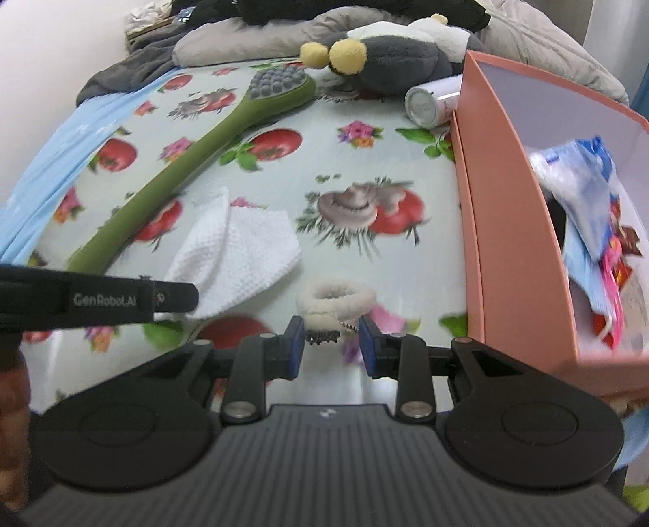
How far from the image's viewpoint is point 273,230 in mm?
242

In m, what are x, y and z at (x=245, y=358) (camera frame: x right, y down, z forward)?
(-0.024, 0.031, 0.079)

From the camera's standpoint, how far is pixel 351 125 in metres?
0.371

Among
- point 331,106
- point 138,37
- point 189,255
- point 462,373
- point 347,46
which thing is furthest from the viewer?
point 138,37

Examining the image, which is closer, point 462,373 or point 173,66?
point 462,373

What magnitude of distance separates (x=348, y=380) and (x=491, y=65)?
14.14 inches

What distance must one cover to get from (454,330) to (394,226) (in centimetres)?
11.0

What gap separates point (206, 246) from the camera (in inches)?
7.86

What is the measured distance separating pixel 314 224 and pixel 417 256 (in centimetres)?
9.8

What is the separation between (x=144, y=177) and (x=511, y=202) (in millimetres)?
410

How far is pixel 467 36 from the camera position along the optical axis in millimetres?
368

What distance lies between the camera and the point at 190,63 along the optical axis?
564mm

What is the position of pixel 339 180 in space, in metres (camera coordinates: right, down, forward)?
(0.010, -0.073, 0.313)

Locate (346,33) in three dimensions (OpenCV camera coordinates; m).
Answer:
(0.027, -0.345, 0.389)

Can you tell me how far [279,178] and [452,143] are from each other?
0.218 meters

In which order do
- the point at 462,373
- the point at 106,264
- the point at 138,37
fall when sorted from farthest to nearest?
the point at 138,37, the point at 106,264, the point at 462,373

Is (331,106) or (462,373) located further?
(331,106)

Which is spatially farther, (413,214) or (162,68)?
(162,68)

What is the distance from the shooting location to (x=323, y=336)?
141mm

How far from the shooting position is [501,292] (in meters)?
0.159

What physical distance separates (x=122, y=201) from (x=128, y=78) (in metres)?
0.504

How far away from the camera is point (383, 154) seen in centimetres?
33.7

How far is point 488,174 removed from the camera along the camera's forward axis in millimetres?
205
